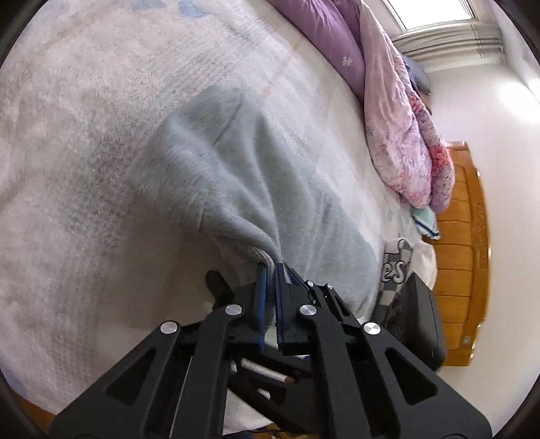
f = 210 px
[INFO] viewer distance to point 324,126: 16.2 inches
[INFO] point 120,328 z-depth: 5.9 inches
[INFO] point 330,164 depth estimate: 16.3 inches
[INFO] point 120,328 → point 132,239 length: 3.8 inches
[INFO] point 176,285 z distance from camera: 7.8 inches
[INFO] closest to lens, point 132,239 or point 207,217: Point 207,217
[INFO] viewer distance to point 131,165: 6.7 inches
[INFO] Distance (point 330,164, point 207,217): 13.8 inches
